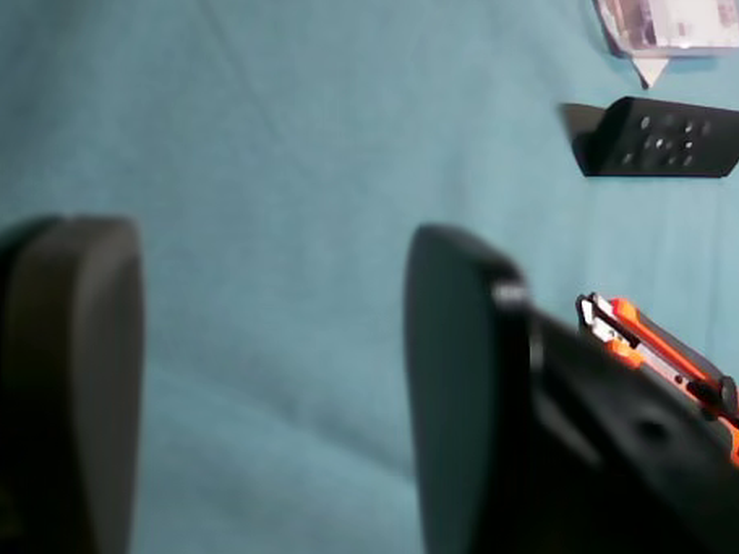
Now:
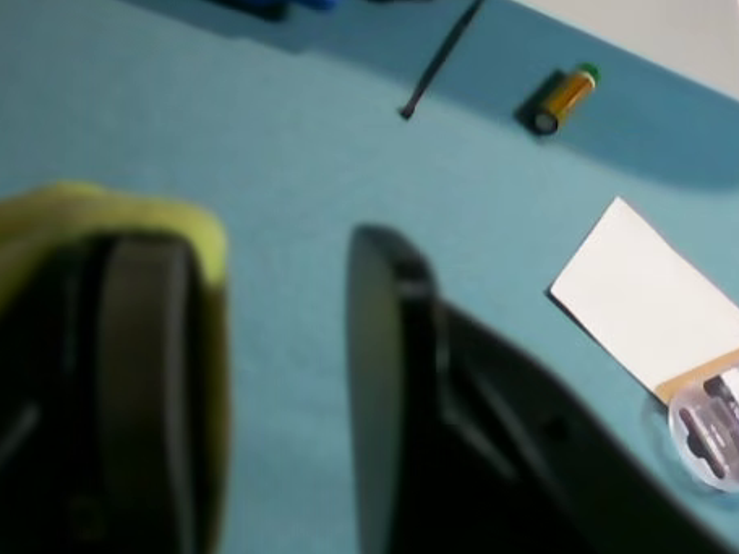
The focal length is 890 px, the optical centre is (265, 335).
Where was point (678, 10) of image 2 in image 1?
out of view
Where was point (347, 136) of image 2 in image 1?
out of view
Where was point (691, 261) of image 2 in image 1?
out of view
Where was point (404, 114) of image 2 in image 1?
out of view
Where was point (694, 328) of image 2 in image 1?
out of view
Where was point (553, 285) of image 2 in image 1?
out of view
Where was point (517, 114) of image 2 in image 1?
out of view
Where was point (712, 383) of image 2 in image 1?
out of view
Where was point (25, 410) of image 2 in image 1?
on the gripper
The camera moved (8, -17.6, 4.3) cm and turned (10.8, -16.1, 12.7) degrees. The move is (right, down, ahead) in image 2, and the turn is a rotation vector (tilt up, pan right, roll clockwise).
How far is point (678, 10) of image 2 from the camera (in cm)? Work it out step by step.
Match in image 1: out of view, so can't triangulate
Depth ~ 49.2 cm
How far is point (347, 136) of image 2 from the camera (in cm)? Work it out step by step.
Match in image 1: out of view, so can't triangulate
Depth ~ 37.4 cm
